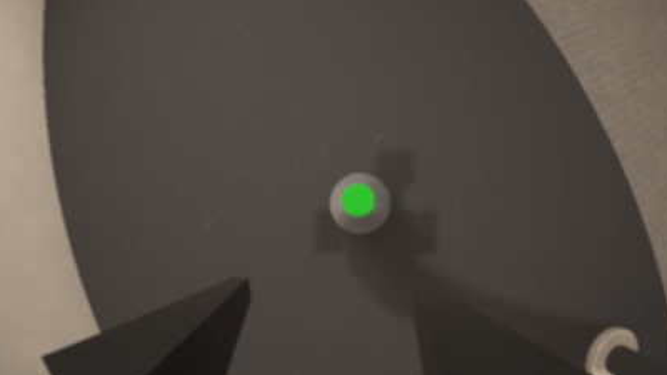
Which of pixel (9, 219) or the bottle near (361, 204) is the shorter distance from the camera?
Should be the bottle near (361, 204).
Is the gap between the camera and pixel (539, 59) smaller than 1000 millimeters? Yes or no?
Yes
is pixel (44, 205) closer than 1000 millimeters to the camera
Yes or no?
Yes
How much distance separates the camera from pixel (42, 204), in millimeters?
It's about 498 millimeters away.
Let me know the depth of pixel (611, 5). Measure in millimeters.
Somewhere near 1061 millimeters.
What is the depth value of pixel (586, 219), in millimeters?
About 408 millimeters.
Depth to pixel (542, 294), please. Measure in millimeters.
Roughly 405 millimeters from the viewpoint.
